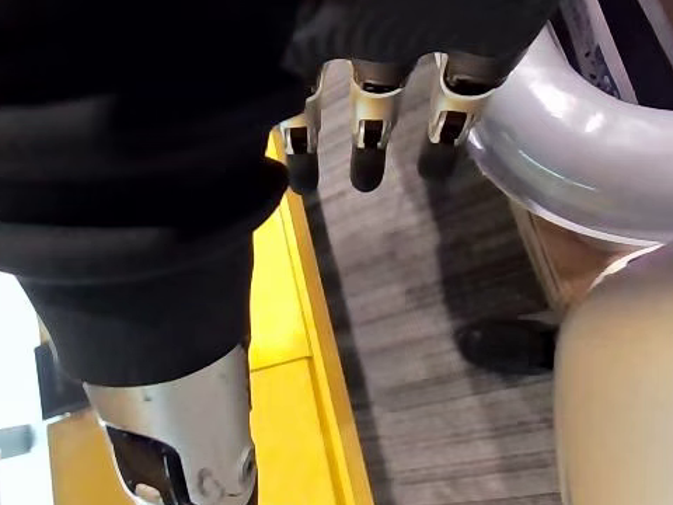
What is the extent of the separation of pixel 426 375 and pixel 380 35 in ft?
1.920

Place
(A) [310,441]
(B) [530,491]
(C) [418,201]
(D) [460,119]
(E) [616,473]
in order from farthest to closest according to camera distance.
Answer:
(C) [418,201] > (B) [530,491] > (A) [310,441] > (D) [460,119] > (E) [616,473]

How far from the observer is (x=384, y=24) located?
0.069m

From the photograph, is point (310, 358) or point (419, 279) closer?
point (310, 358)

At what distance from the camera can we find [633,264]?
0.286ft

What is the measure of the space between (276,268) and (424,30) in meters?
0.421

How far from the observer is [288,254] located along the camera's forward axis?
48.4cm

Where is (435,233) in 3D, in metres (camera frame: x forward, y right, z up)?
(0.633, 0.143, 0.026)

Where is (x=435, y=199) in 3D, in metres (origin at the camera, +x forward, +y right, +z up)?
(0.641, 0.144, 0.076)

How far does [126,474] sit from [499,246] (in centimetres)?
59.2

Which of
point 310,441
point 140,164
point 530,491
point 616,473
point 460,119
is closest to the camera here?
point 140,164

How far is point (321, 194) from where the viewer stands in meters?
0.719

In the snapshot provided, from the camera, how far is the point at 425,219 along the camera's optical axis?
64.2 cm

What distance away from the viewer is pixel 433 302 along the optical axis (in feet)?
2.026

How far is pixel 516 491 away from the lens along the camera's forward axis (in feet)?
1.762

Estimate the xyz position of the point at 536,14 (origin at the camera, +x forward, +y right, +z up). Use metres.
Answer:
(0.075, 0.033, 0.039)

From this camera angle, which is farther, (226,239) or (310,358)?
(310,358)

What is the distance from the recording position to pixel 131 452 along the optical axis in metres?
0.058

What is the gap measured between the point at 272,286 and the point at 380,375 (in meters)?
0.252

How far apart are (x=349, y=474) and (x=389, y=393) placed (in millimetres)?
215

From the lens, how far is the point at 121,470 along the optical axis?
6.2 centimetres

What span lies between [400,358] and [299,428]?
9.50 inches

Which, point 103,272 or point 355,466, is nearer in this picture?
point 103,272
